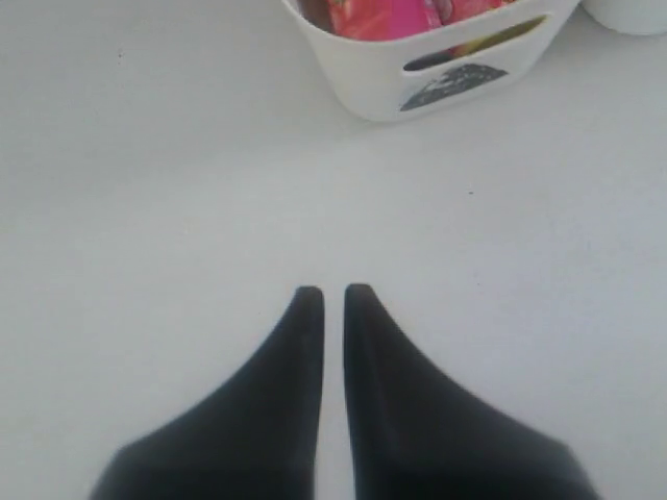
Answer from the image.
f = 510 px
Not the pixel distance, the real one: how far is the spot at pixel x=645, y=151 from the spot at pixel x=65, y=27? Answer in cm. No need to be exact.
Estimated: 48 centimetres.

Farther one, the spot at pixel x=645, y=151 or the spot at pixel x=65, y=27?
The spot at pixel x=65, y=27, by depth.

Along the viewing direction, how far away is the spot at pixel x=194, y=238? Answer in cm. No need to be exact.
It's roughly 40 centimetres from the lens.

